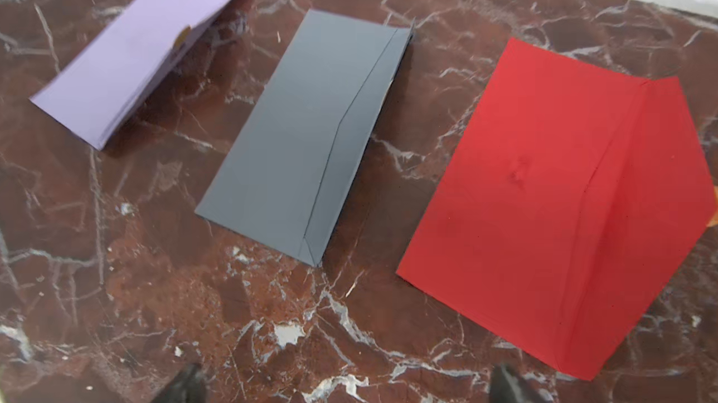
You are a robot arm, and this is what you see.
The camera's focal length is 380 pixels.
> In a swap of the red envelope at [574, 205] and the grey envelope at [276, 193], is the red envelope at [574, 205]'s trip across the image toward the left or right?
Left
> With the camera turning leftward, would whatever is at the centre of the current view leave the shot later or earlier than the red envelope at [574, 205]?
Later
